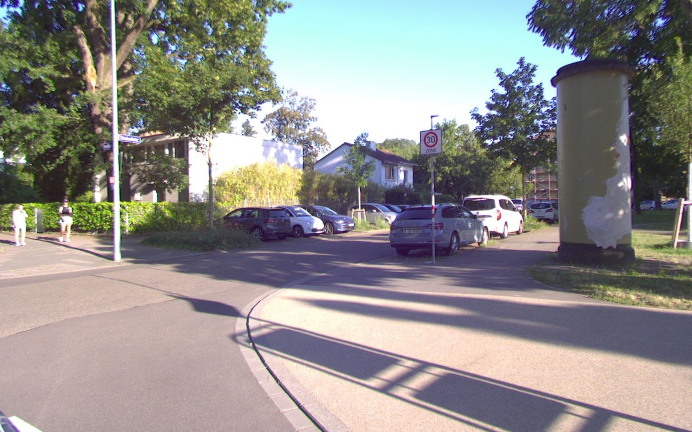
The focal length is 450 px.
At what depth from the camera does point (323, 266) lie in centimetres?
1190

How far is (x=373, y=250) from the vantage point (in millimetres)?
15522

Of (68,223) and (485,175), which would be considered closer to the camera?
(68,223)

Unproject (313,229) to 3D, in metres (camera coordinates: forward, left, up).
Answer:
(21.38, 1.55, -0.60)

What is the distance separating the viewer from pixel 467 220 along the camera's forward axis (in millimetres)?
13749

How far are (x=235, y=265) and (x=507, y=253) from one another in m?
7.21

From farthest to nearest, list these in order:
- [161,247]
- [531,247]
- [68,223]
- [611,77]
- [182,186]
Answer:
[182,186] → [68,223] → [161,247] → [531,247] → [611,77]

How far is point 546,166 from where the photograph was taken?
23157 millimetres

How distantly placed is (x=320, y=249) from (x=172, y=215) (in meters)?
9.67

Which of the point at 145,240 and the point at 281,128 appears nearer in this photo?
the point at 145,240

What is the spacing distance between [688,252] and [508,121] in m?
13.5

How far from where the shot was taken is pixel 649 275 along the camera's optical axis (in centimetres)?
770

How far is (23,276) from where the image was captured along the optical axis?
1142cm

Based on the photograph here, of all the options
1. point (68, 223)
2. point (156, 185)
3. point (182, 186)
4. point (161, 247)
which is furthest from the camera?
point (156, 185)

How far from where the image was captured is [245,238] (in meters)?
17.6

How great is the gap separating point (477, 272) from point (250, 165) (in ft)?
64.4

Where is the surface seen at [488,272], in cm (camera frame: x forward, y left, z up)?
(882, -277, -107)

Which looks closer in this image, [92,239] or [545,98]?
[92,239]

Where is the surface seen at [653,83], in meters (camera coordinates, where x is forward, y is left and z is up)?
(12.60, -8.77, 3.67)

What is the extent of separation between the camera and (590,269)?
868 centimetres

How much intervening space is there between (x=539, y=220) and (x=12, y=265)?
23.4 m

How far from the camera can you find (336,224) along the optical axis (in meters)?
23.2

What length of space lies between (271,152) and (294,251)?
1935 centimetres
